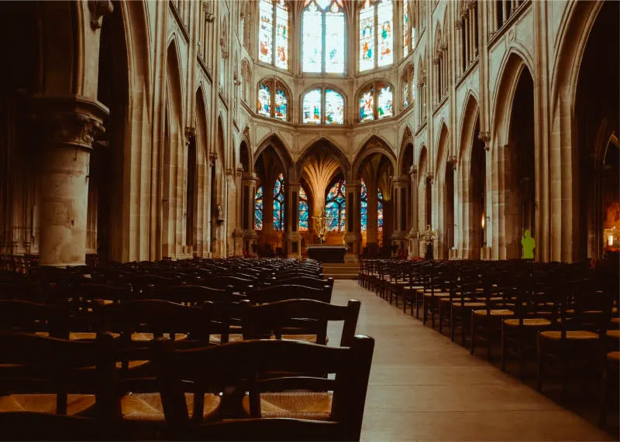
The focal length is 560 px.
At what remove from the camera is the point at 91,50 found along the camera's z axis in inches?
434

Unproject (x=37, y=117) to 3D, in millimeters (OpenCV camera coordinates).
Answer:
(-5239, -1997, 10781)

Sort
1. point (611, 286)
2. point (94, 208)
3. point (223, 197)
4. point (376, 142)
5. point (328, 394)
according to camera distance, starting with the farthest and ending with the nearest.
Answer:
point (376, 142), point (223, 197), point (94, 208), point (611, 286), point (328, 394)

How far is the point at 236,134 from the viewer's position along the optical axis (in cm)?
3547

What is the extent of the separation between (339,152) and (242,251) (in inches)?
436

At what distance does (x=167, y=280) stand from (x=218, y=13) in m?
25.1

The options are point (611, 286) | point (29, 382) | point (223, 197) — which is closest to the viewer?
point (29, 382)

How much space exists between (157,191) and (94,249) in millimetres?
6718

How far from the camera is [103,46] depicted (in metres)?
16.3

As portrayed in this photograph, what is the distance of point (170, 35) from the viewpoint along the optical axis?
1852cm

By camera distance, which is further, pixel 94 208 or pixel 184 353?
pixel 94 208

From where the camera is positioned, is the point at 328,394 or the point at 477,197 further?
the point at 477,197

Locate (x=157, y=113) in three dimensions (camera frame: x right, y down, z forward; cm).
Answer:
(-453, -321, 1669)

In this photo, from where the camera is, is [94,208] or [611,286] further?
[94,208]

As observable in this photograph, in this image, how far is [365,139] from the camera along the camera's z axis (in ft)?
140

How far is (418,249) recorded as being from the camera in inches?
1404

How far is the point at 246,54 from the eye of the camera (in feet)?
127

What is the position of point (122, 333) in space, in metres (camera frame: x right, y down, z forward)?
(-1.28, 0.77, 3.83)

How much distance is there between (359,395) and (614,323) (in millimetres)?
4012

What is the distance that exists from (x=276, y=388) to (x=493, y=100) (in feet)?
68.0

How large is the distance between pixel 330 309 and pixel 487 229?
2087cm

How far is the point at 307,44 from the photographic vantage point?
145 ft

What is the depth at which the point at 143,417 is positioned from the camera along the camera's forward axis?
2.66 meters
